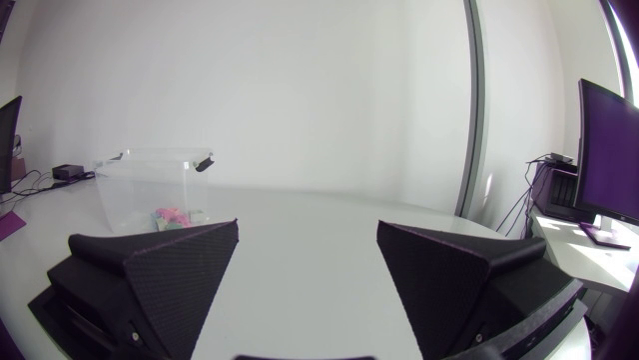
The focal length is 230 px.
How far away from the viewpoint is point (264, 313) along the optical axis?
262 millimetres

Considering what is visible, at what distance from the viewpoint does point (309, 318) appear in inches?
10.24

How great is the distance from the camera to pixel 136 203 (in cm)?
36.2

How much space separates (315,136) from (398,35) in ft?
1.68

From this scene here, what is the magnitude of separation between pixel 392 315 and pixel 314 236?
0.26 metres

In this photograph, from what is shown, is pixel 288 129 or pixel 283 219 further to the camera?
pixel 288 129

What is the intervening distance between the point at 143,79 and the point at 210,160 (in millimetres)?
645

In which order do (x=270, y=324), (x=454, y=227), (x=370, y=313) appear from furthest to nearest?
(x=454, y=227) → (x=370, y=313) → (x=270, y=324)

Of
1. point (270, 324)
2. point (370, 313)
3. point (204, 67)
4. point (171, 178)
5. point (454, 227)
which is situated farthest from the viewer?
point (204, 67)

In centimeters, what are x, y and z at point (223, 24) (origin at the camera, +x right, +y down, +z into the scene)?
(-32.6, -53.7, 67.9)

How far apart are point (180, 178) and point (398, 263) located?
15.32 inches

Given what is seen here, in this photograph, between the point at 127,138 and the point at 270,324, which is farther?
the point at 127,138

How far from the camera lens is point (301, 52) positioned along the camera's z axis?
2.359 ft

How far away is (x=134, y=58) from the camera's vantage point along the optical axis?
2.218ft

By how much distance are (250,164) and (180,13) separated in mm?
707

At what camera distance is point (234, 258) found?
0.39 meters

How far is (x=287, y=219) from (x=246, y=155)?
0.33 meters

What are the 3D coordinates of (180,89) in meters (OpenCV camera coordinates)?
(-0.495, -0.300, 0.725)

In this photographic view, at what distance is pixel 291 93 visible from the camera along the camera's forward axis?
0.75 meters

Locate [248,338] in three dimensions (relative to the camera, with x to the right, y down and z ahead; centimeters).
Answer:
(-7.7, 20.9, 21.5)

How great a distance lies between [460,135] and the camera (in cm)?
80.2

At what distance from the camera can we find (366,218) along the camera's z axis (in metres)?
0.60

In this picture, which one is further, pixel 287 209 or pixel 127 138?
pixel 127 138
